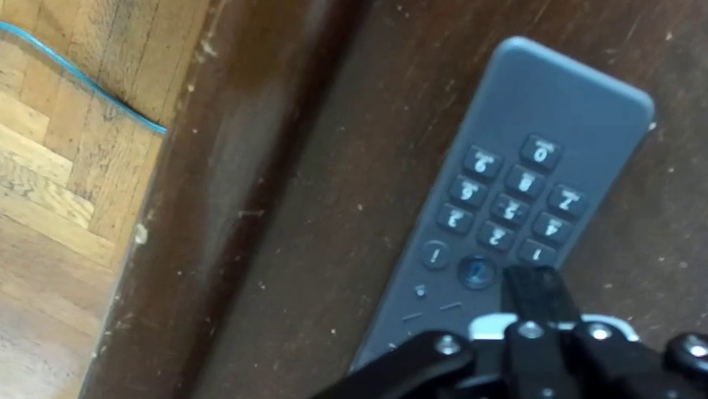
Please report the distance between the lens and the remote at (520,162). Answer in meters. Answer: 0.161
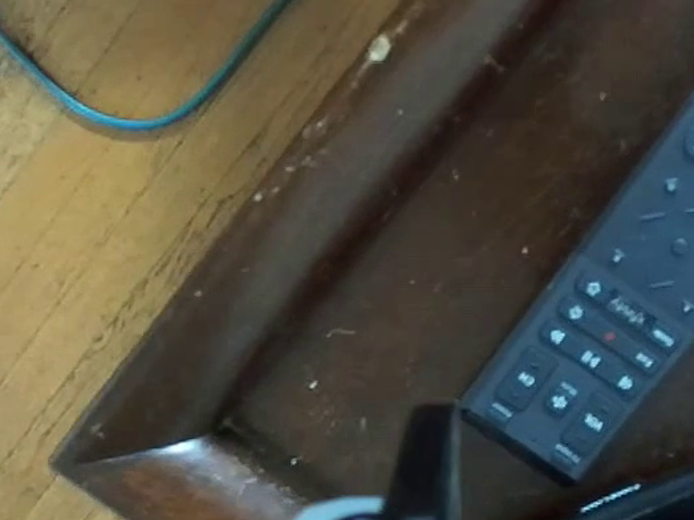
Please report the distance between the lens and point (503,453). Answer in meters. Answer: 0.313
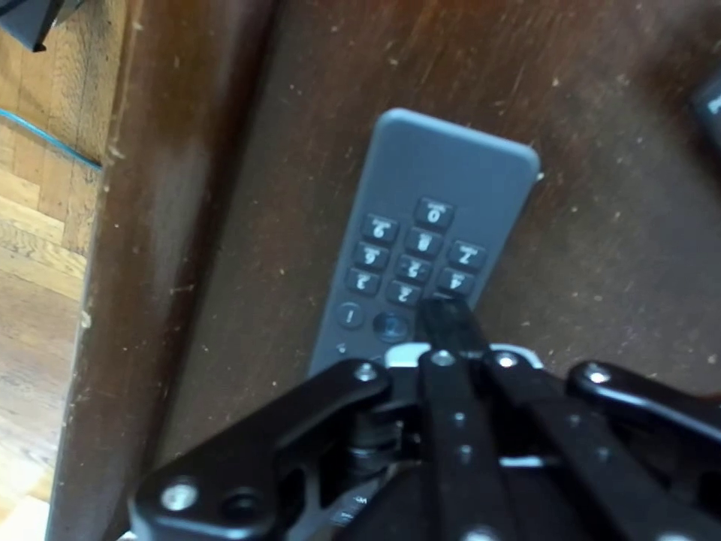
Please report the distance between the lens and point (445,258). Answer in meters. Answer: 0.163
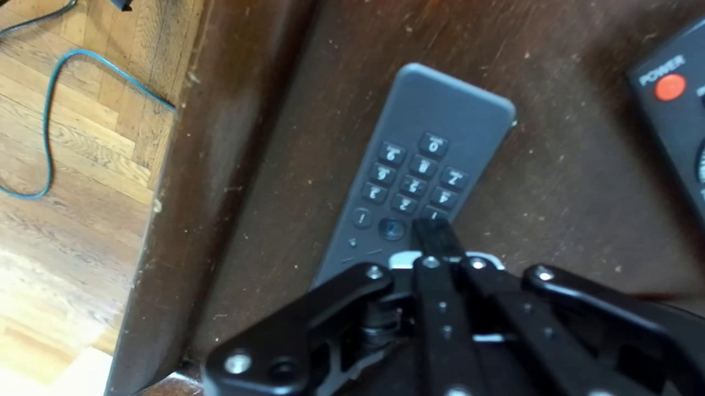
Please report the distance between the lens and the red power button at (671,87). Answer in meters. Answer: 0.135
